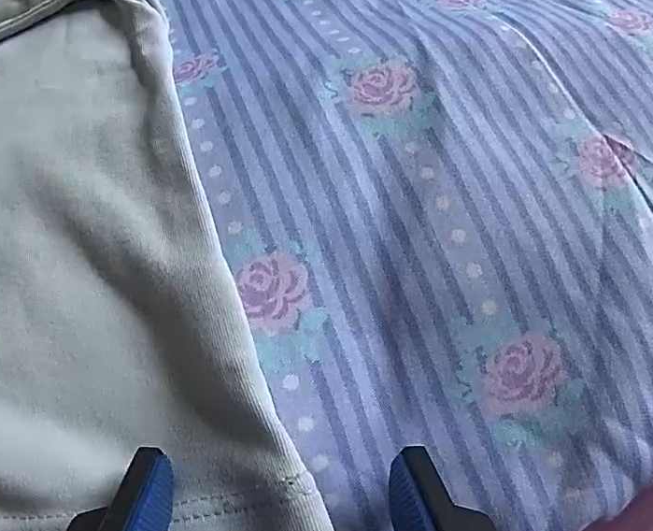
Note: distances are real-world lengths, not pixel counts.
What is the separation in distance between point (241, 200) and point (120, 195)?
1.31 inches

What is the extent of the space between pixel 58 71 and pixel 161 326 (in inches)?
4.89

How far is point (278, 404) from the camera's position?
0.413 ft

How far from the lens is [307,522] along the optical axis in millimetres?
107

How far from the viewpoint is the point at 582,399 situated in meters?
0.125

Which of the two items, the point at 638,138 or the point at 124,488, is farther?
the point at 638,138

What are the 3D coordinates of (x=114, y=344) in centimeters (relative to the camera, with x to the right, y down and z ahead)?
(-5.0, 1.8, 12.8)

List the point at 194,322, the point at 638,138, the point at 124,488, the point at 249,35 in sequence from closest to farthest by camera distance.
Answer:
the point at 124,488, the point at 194,322, the point at 638,138, the point at 249,35

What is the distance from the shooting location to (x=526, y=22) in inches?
7.05

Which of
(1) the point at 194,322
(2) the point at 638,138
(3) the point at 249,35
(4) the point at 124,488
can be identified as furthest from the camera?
(3) the point at 249,35

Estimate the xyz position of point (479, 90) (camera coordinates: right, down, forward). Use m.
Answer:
(0.046, -0.052, 0.162)

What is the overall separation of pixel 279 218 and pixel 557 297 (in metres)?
0.072

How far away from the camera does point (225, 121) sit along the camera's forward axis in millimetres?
161

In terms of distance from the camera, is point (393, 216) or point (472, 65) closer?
point (393, 216)

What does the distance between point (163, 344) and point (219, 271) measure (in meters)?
0.021

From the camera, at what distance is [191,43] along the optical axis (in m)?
0.192

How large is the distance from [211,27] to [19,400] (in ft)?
0.479

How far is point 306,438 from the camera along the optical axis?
12.3 centimetres

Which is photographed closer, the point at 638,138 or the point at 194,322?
the point at 194,322

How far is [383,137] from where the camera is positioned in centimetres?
15.5

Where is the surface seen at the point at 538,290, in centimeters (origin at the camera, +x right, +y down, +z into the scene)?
(5.3, 0.6, 13.6)

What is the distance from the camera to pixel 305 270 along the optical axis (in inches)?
5.49
